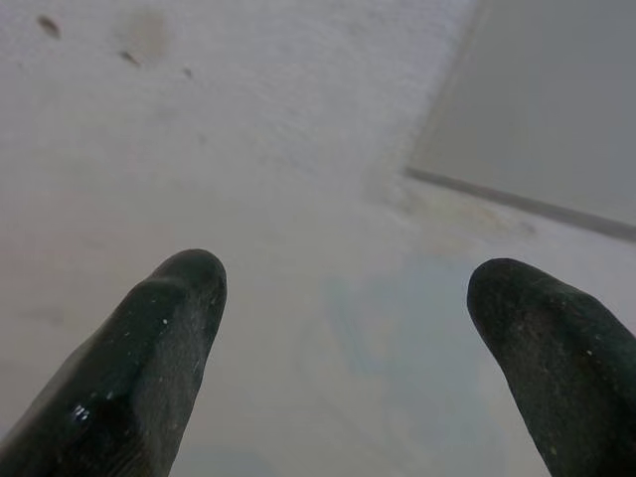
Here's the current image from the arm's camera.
Input: For this image, determine the depth of the point at (58, 35).
Output: 21.9 centimeters.
Input: For this image, determine the depth of the point at (499, 84).
Output: 24.0 centimeters.
Input: Could you figure out which of the point at (598, 346) and the point at (377, 451) is farther away?
Output: The point at (377, 451).
Input: Compute the depth of the point at (502, 321) in camera coordinates.
Output: 8.9 centimeters.
Input: Please report the distance between the lens and the point at (568, 385).
Output: 6.7 centimeters.
Input: What's the distance from my viewpoint to the point at (536, 385)?
Output: 7.7 centimeters.
Input: need distance the point at (536, 385) to the point at (598, 346)
Output: 1.8 centimeters.
